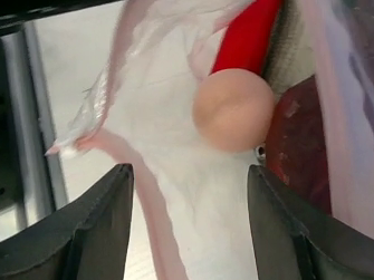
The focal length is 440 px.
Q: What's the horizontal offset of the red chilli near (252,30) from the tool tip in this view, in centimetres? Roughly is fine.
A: The left/right displacement of the red chilli near (252,30) relative to the tool tip is 4 cm to the right.
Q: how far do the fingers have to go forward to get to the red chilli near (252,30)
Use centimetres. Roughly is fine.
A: Projected onto the approach axis, the distance from the fingertips to the red chilli near (252,30) comes to 17 cm.
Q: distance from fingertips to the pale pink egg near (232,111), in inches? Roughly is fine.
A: The pale pink egg near (232,111) is located 5 in from the end effector's fingertips.
